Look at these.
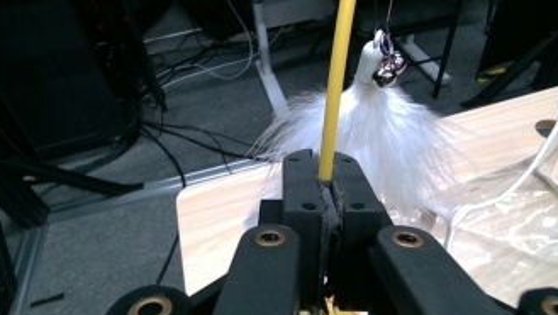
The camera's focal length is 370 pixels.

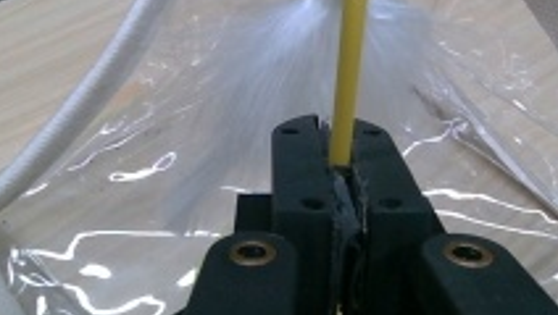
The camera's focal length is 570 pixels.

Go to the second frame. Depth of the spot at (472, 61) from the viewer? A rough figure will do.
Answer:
Estimated at 34 cm.
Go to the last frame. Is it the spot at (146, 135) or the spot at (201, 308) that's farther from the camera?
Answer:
The spot at (146, 135).
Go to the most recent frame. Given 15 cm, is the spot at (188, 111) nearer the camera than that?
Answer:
No
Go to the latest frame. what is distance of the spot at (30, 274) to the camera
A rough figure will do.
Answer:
Close to 26 cm.
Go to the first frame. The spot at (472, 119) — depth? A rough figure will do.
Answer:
I'd say 57 cm.
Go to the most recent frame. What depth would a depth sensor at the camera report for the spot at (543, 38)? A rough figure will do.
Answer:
36 cm, roughly.
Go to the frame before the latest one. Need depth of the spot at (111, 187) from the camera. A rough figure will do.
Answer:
It's roughly 136 cm from the lens.
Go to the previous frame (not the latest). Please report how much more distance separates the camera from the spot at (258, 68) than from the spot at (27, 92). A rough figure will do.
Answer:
I'd say 60 cm.
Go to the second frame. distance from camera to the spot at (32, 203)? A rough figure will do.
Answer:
Approximately 28 cm.
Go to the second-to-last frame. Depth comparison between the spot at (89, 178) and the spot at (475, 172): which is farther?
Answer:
The spot at (89, 178).
